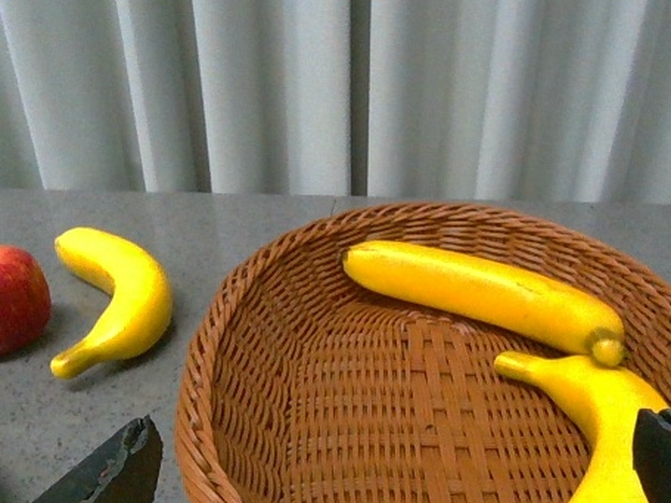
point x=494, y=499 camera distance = 0.26 m
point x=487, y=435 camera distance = 0.30 m
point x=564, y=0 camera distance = 0.57 m
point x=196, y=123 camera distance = 0.66 m
